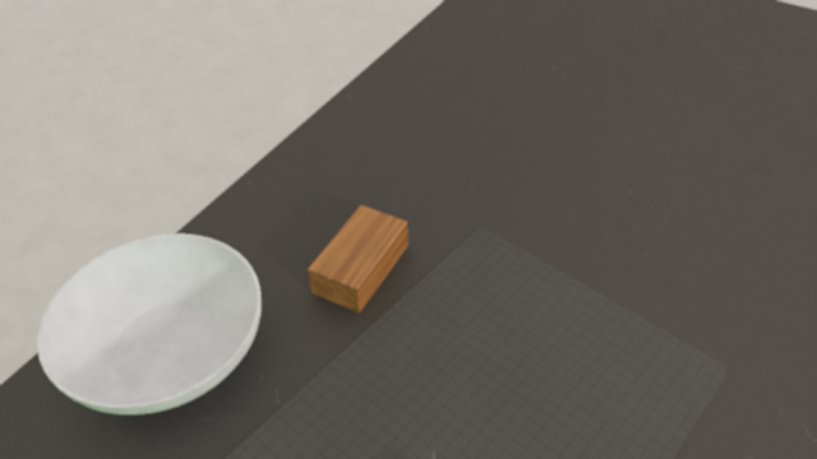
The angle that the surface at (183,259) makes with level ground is 54°.
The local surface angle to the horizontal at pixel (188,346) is 0°.
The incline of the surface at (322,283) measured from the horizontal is 90°.
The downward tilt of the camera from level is 46°.
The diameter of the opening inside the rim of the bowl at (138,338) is 14cm.
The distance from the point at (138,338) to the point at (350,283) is 16cm.
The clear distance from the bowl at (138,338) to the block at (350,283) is 4cm.
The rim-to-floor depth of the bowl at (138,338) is 4cm.
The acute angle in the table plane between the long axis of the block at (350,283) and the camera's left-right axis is 62°.
